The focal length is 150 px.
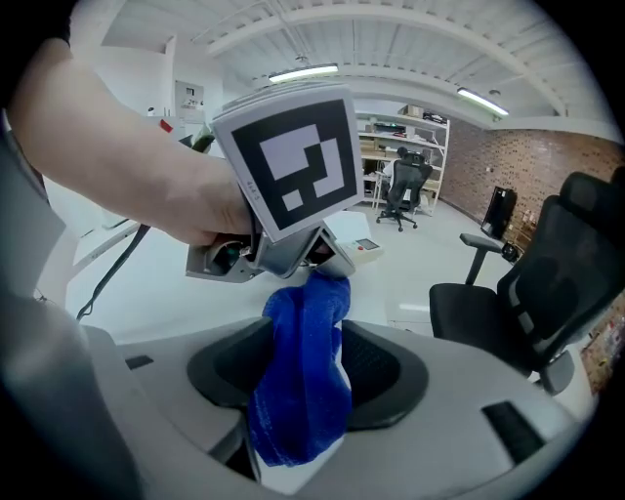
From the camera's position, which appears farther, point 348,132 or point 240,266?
point 240,266

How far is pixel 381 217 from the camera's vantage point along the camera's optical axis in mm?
2240

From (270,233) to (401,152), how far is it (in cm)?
275.5

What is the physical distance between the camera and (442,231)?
6.643ft

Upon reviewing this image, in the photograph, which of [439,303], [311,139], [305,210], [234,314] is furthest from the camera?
[439,303]

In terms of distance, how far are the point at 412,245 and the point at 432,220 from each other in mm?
1405

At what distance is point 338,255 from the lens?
13.8 cm

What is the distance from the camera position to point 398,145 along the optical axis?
2282 millimetres

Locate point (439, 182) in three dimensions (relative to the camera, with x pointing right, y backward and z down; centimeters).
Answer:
(262.9, -223.8, -130.8)

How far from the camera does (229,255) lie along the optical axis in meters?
0.124

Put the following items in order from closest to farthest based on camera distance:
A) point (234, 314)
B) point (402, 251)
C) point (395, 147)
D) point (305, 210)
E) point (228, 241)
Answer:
point (305, 210) < point (228, 241) < point (234, 314) < point (402, 251) < point (395, 147)

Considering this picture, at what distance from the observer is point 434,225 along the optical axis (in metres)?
2.224

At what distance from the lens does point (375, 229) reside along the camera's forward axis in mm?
2039

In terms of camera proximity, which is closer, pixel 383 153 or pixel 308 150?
pixel 308 150

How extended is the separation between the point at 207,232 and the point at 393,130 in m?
4.020

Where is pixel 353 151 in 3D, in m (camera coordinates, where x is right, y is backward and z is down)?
(0.027, -0.080, -0.059)

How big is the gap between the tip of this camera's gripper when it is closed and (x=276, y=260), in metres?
0.047

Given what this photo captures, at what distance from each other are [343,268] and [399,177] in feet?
7.078

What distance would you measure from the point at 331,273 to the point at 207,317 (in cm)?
15.7

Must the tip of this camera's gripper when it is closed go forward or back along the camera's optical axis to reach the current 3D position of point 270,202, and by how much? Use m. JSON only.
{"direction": "back", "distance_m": 0.024}

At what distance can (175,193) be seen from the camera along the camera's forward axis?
8.9 centimetres

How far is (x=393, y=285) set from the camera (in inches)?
48.05

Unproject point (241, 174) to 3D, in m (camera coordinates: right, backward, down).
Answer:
(-0.035, -0.068, -0.038)

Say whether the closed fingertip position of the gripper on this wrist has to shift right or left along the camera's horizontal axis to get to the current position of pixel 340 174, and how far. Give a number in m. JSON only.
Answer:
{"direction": "right", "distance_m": 0.027}

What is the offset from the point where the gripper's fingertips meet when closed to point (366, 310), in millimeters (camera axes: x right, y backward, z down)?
(73, -48, 19)

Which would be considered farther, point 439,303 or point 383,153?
point 383,153

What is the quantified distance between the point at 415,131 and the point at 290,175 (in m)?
4.485
